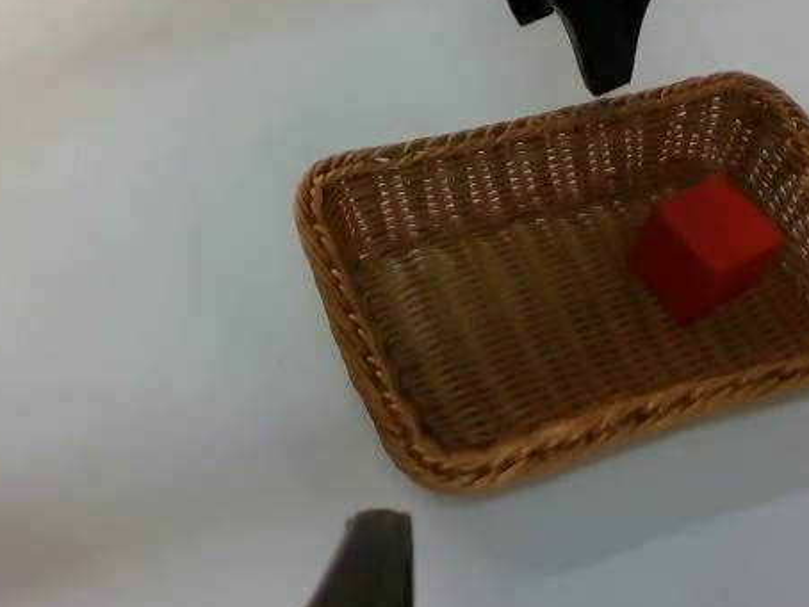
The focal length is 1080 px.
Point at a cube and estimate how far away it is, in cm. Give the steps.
Position in the image: (706, 246)
Opposite edges: (651, 291), (753, 202)
Size in pixels = √((753 − 651)² + (291 − 202)²) = 135 px
Actual size ≈ 6.9 cm
Depth = focal length × actual size / size in pixels = 1080 × 6.9 / 135 = 55.2 cm
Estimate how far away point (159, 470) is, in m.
0.52
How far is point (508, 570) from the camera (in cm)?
51.2
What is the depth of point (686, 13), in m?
0.75
